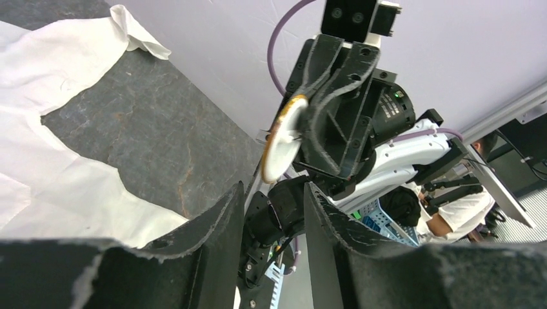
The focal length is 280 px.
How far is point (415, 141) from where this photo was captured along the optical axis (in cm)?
41.0

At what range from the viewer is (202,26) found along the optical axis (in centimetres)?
65.0

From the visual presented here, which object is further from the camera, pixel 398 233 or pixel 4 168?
pixel 398 233

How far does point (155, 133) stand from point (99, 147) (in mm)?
107

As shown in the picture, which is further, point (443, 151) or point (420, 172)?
point (420, 172)

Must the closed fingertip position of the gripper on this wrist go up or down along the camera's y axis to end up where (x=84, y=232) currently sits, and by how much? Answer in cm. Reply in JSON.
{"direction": "down", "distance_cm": 6.7}

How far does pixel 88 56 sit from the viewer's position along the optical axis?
471 mm

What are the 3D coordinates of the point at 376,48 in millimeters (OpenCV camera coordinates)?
(73, -79, 205)

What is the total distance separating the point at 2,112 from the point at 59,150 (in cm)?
7.1

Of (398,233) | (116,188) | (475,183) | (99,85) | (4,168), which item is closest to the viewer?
(4,168)

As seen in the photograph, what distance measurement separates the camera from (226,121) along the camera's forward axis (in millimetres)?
691

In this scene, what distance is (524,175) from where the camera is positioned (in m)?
3.697

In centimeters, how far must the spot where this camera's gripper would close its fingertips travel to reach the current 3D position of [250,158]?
52.4

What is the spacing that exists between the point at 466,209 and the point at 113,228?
57.34 inches

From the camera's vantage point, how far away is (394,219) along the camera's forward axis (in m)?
0.918

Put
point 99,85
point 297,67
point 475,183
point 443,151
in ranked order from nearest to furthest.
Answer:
point 297,67 → point 443,151 → point 99,85 → point 475,183

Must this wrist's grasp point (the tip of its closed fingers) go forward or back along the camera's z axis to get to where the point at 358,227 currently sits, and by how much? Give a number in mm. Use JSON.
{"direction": "back", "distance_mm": 61}

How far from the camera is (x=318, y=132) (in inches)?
5.80

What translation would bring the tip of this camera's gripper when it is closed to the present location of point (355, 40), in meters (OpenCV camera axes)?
(0.069, -0.119, 0.092)

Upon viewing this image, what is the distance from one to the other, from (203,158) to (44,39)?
30.2cm

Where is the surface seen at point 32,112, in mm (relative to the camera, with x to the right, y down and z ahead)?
(-310, -54, 348)

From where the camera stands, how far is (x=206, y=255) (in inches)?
2.59

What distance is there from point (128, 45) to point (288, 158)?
57.2 centimetres

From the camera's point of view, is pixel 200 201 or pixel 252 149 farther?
pixel 252 149

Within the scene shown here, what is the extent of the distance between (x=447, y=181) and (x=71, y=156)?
1.360m

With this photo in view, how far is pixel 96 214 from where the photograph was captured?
0.325 m

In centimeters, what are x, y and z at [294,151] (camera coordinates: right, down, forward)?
(0.9, -0.2, 14.5)
